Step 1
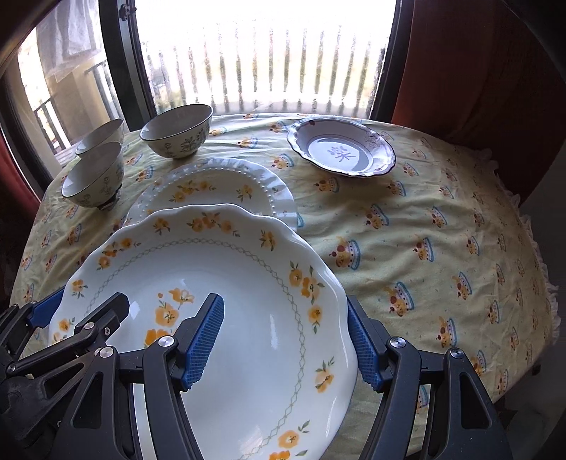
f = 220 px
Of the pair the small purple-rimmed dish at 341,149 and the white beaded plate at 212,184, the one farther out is the small purple-rimmed dish.
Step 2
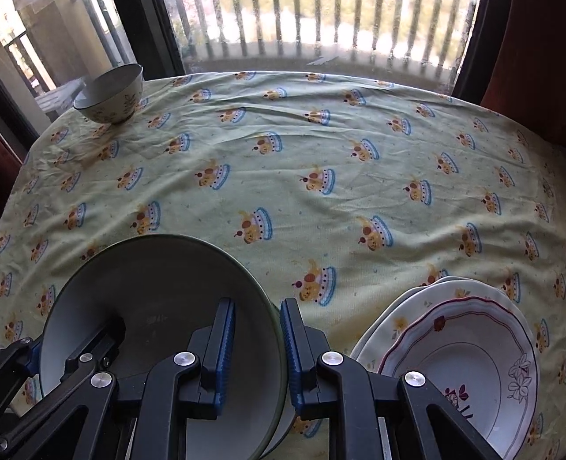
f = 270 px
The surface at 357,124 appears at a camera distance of 33.1 centimetres.
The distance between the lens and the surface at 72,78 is 157.4 centimetres.
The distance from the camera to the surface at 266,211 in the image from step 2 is 26.6 centimetres.
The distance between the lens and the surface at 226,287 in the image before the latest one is 15.0 centimetres.
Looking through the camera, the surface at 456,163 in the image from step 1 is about 36.9 centimetres away.
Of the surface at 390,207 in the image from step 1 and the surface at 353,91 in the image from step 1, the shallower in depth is the surface at 390,207 in the image from step 1.
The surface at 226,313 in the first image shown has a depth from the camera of 14.2 centimetres.
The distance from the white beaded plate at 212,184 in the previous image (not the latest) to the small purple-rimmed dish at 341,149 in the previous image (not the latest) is 22.0 centimetres.
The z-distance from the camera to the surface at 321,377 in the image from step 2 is 7.5 centimetres.
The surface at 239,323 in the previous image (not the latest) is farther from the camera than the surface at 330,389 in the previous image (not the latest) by 5.6 centimetres.
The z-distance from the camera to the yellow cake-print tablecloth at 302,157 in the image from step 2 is 30.1 centimetres.
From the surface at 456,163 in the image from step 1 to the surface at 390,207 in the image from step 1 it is 31.5 centimetres.
